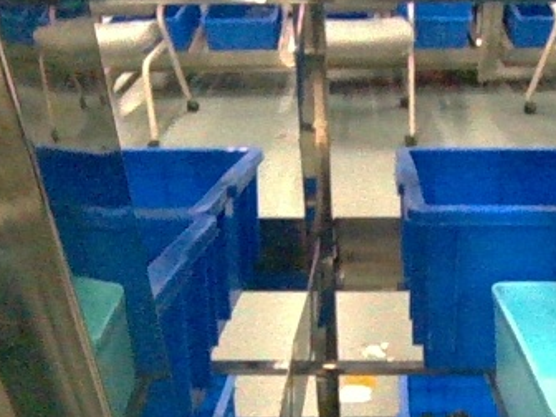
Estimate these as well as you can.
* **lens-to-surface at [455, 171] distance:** 94.6 cm.
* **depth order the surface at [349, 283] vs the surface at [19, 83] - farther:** The surface at [349, 283].
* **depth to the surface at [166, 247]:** 56.8 cm.
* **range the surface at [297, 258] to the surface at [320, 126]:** 19.3 cm.
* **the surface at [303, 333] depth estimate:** 69.3 cm.
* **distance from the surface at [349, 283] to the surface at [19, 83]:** 83.3 cm.
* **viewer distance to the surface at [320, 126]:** 91.9 cm.
